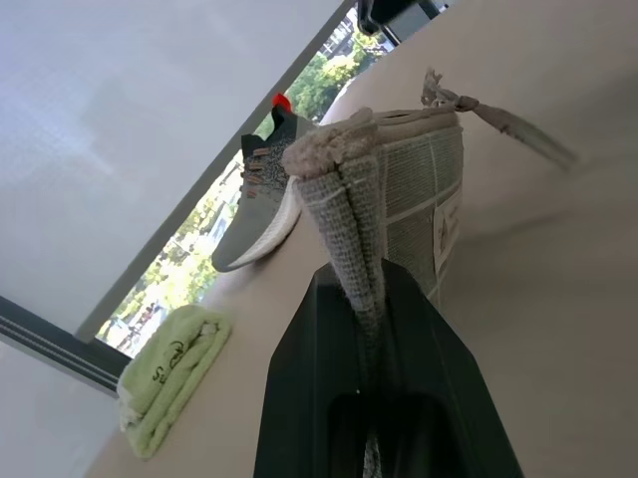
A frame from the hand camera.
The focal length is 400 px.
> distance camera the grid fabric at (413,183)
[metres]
0.126 metres.
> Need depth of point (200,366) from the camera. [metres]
Maybe 0.398 metres.
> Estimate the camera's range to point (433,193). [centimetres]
Depth: 13.8 centimetres.
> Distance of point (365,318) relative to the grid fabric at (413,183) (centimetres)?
Straight line: 7.0 centimetres.
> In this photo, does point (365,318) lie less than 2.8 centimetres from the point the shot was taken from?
no
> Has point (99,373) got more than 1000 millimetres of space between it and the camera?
no
